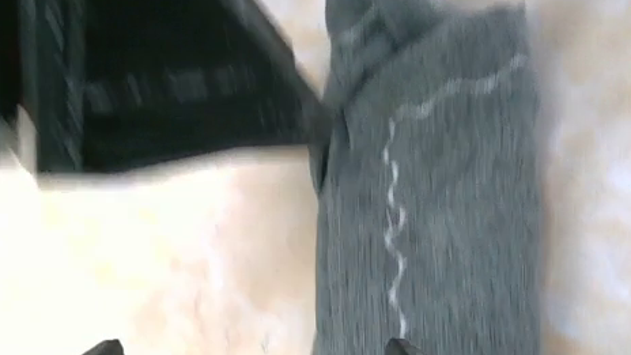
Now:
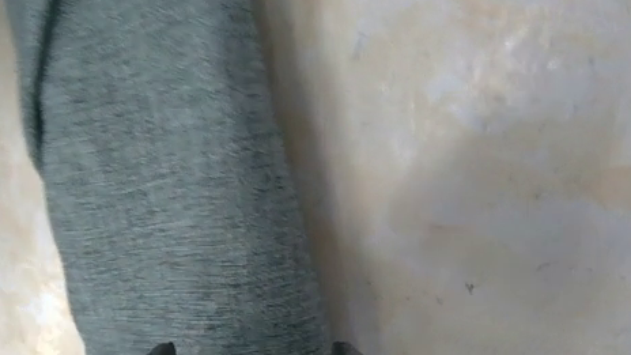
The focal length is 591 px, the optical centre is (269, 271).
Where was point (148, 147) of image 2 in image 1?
out of view
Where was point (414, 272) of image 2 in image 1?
out of view
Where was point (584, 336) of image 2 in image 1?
out of view
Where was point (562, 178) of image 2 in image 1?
out of view
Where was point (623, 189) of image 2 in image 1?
out of view
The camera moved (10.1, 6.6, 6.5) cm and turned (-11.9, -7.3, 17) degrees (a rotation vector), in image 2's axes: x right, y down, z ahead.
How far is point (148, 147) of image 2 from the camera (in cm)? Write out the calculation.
Match in image 1: out of view, so can't triangulate
Estimated depth ≈ 16.0 cm
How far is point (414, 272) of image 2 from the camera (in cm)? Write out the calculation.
Match in image 1: out of view, so can't triangulate
Estimated depth ≈ 15.7 cm
